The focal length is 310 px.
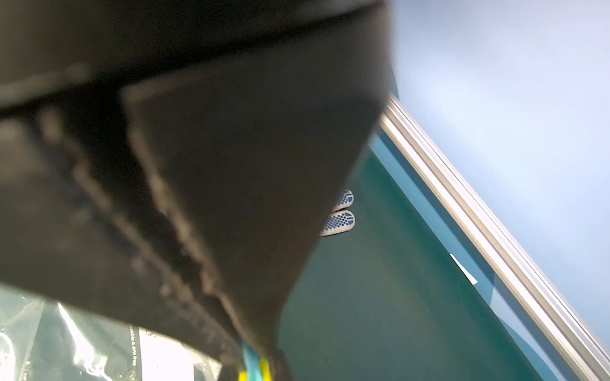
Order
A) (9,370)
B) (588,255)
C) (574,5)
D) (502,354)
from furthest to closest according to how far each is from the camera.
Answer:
1. (502,354)
2. (588,255)
3. (574,5)
4. (9,370)

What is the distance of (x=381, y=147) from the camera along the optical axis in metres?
0.556

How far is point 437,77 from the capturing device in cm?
48.4

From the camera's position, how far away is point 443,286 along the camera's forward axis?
0.476 meters

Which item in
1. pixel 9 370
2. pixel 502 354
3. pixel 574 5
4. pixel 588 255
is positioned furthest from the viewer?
pixel 502 354

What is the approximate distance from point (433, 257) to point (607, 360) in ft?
0.607

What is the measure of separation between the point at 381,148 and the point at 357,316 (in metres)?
0.272

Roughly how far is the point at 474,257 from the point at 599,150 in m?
0.176

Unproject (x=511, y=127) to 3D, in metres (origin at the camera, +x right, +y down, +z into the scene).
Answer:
(0.244, -0.071, 0.438)

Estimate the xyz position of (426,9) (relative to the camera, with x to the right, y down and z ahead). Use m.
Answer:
(0.159, -0.230, 0.470)

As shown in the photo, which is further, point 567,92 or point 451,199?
point 451,199

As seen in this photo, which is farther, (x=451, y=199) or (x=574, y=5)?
(x=451, y=199)

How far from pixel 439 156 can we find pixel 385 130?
0.084 m

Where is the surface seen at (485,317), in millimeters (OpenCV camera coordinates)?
(237, 163, 478)

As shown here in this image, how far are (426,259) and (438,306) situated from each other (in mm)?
62

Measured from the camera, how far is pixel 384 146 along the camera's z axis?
552 millimetres

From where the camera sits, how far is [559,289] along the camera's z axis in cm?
43.8

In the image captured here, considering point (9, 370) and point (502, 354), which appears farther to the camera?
point (502, 354)

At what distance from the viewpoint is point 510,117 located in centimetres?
43.5

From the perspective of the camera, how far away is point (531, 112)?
41.8cm

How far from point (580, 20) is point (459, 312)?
329mm

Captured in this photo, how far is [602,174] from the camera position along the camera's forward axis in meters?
0.390

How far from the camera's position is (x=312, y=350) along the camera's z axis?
33.9 cm
